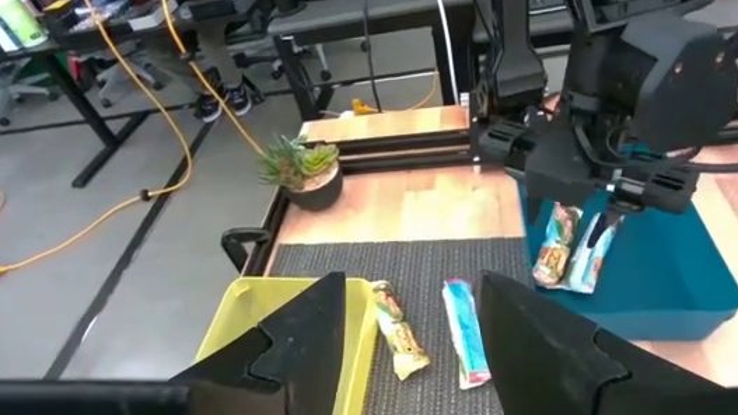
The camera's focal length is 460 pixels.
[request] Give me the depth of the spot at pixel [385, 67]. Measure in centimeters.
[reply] 307.7 cm
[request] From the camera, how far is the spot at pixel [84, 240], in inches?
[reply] 96.4 in
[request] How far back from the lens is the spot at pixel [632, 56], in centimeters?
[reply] 30.0 cm
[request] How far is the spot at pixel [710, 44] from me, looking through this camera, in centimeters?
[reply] 27.1 cm
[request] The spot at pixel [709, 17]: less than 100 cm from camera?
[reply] no
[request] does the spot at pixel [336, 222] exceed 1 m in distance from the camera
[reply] no
